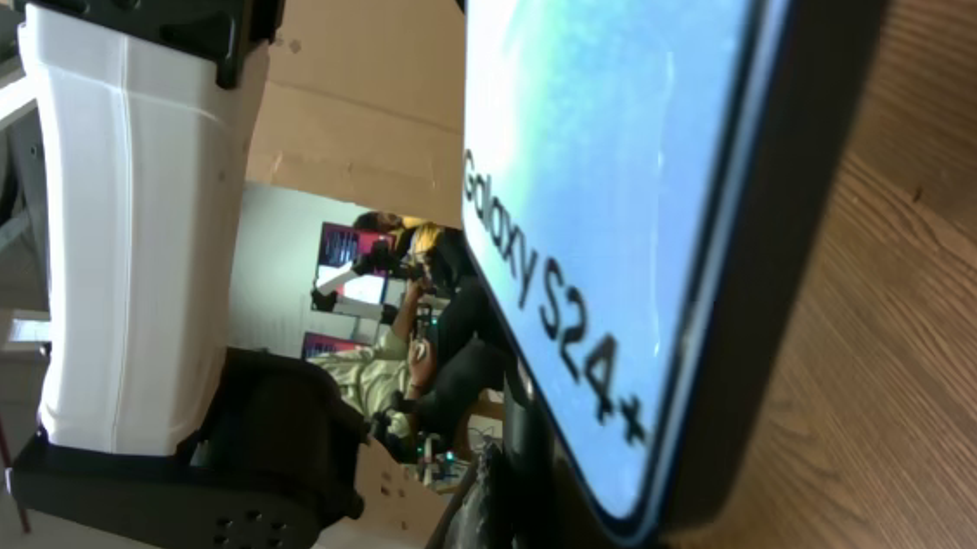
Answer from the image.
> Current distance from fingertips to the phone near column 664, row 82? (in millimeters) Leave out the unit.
75
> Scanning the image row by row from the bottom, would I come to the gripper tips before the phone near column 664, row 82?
yes
